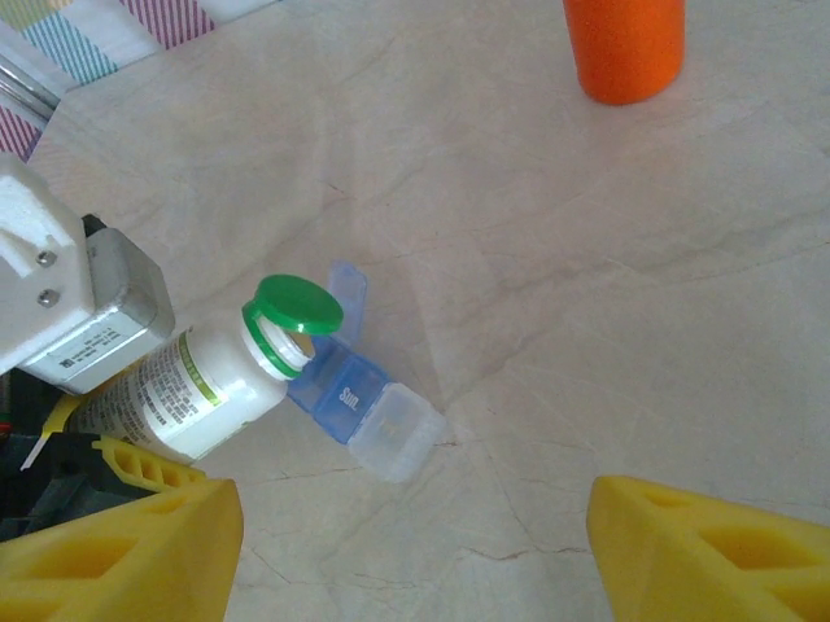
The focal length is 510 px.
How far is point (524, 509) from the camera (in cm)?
21.2
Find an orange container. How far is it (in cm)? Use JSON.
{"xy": [627, 42], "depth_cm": 24.0}
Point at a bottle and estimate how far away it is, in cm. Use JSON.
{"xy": [209, 382], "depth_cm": 20.1}
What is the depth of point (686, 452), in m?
0.194
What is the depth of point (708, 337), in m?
0.207
